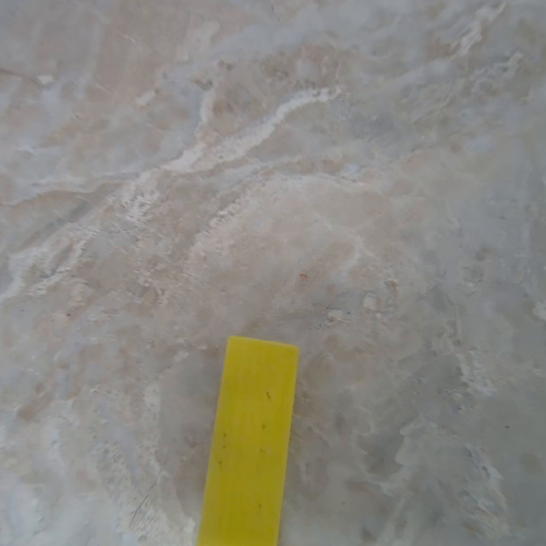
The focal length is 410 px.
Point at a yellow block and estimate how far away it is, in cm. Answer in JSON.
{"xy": [246, 471], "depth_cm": 15.4}
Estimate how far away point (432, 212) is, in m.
0.19
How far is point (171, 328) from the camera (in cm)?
18.3
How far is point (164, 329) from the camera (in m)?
0.18
